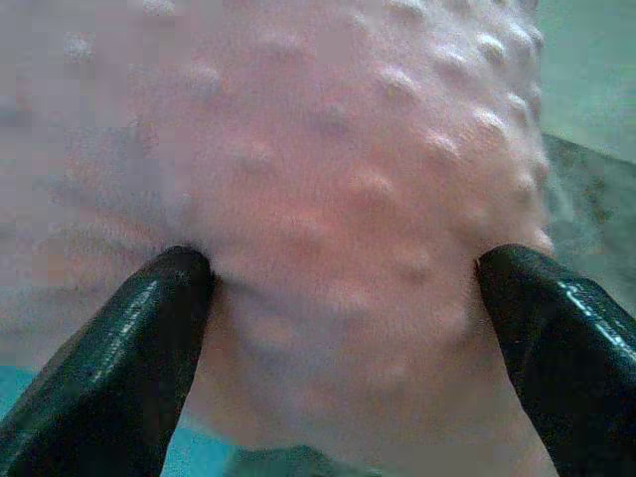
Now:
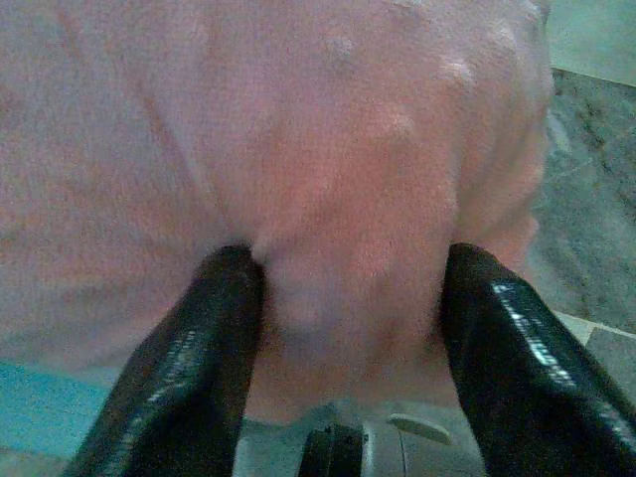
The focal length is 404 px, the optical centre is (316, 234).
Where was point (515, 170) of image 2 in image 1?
hidden
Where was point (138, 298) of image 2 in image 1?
hidden
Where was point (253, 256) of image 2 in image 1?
moved
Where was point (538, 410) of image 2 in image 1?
on the gripper
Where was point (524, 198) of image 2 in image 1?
hidden
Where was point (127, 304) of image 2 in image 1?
hidden
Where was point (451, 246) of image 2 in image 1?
on the gripper
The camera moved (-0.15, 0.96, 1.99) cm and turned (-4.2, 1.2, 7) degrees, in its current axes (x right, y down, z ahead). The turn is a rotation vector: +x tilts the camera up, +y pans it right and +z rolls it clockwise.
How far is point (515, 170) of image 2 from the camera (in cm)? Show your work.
Same point in image 1: hidden, so can't triangulate
Depth by eye ≈ 10.7 cm
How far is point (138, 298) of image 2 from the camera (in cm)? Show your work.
Same point in image 1: hidden, so can't triangulate
Depth by eye ≈ 9.6 cm
